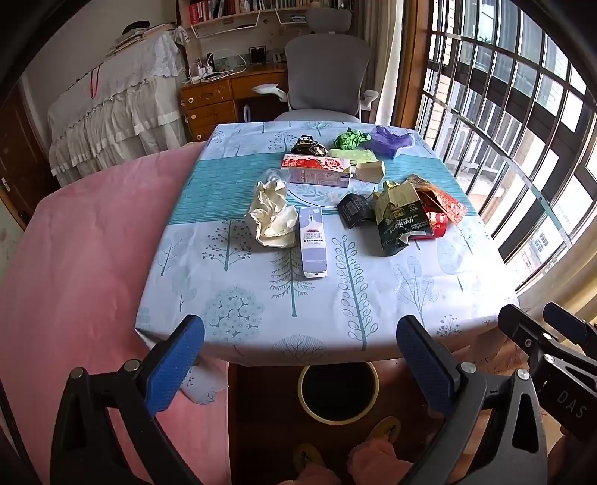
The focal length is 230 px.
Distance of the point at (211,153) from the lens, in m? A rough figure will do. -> 0.55 meters
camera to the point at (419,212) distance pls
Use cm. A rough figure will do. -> 30 centimeters
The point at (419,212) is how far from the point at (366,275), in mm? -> 123 millimeters
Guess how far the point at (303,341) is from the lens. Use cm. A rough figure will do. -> 27 centimeters
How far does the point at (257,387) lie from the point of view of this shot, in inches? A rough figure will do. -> 31 inches
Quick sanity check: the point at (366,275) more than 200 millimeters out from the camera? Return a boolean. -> true
